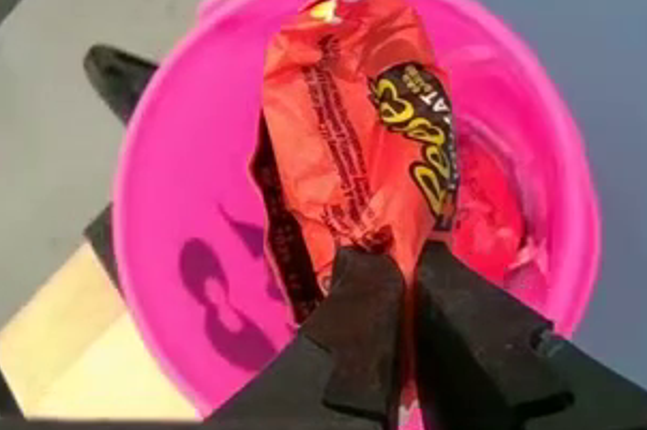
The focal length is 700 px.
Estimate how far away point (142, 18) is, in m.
1.447
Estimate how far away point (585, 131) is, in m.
0.291
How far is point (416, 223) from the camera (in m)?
0.104
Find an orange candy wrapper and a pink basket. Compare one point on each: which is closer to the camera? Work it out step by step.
Orange candy wrapper: at (354, 163), depth ≈ 11.0 cm
Pink basket: at (206, 300), depth ≈ 25.3 cm
Compare the depths: 11.0 < 25.3
Closer: orange candy wrapper
